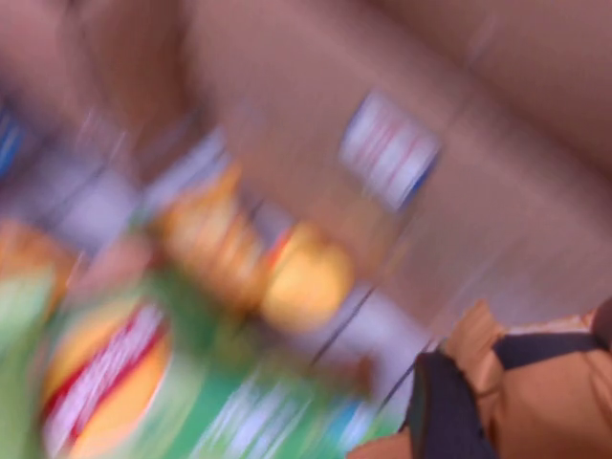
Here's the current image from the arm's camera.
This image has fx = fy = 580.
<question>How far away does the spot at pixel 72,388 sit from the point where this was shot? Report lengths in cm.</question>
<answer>28.0</answer>
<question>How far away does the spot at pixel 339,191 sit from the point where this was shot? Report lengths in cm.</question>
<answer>27.0</answer>
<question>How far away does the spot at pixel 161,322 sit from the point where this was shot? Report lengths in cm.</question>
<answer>31.2</answer>
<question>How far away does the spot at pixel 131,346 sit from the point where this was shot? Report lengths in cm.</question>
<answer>29.8</answer>
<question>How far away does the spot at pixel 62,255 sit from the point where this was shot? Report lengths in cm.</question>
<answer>37.1</answer>
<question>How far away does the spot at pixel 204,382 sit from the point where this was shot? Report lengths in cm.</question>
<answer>29.0</answer>
